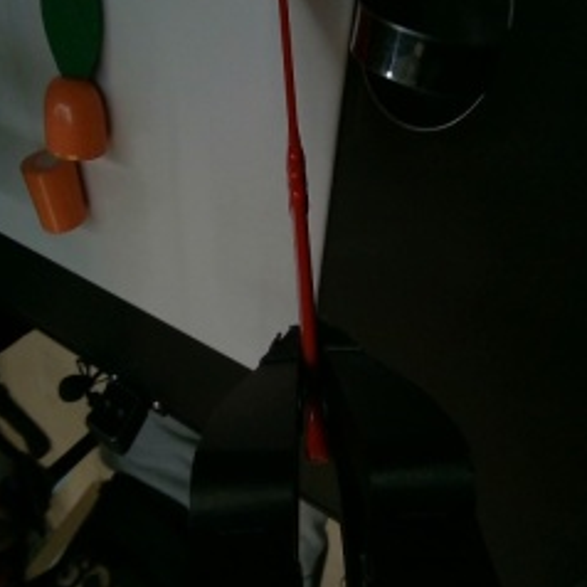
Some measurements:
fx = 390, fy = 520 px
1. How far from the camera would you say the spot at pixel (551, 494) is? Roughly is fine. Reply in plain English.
Close to 223 millimeters.
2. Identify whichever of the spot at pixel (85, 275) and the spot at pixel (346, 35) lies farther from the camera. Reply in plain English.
The spot at pixel (85, 275) lies farther out.
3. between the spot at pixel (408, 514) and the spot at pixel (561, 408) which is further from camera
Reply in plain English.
The spot at pixel (561, 408).
